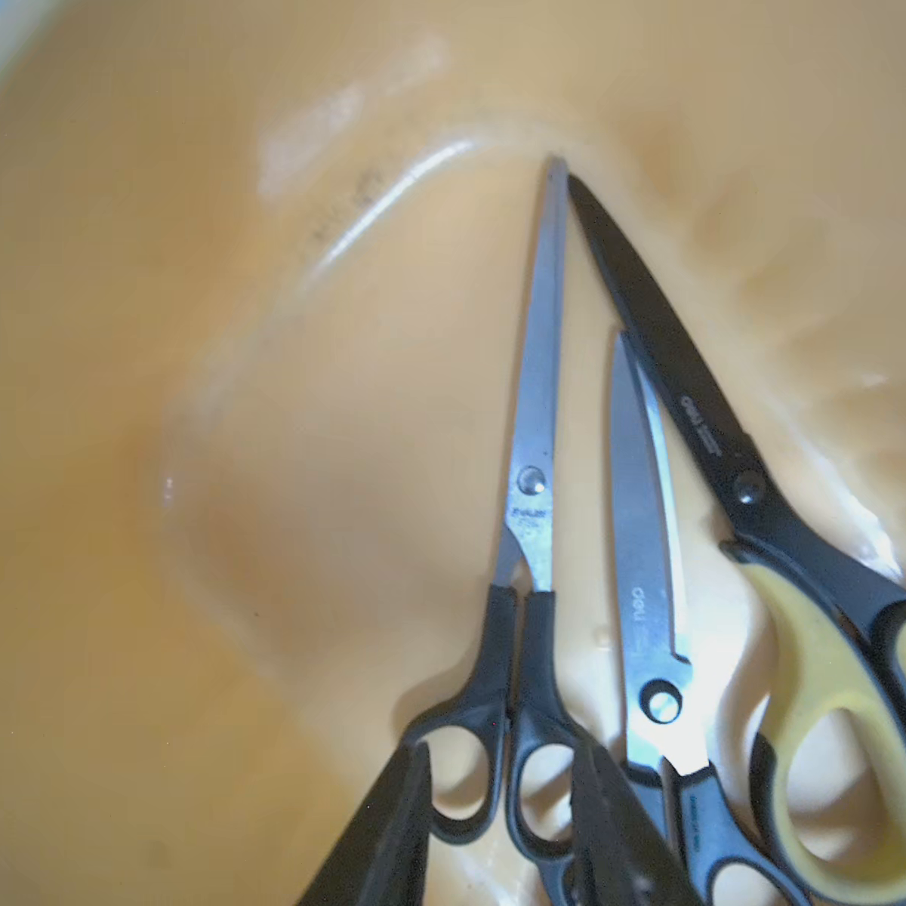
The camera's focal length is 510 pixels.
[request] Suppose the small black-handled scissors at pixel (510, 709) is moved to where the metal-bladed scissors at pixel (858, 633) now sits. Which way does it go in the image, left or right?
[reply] right
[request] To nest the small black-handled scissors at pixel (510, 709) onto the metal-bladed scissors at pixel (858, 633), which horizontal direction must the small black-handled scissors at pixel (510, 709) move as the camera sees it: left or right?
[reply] right
